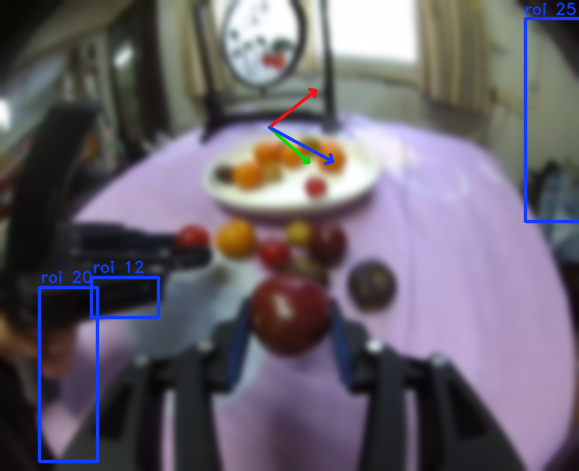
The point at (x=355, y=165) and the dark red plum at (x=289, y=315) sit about 30.7 cm from each other.
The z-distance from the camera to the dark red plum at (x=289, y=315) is 9.2 cm.
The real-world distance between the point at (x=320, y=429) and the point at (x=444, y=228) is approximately 24.8 cm.
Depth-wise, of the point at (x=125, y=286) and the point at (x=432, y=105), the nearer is the point at (x=125, y=286).
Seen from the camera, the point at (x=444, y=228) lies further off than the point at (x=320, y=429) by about 11.4 cm.
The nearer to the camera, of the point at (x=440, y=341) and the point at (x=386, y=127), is the point at (x=440, y=341).
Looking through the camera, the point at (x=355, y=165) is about 33.2 cm away.
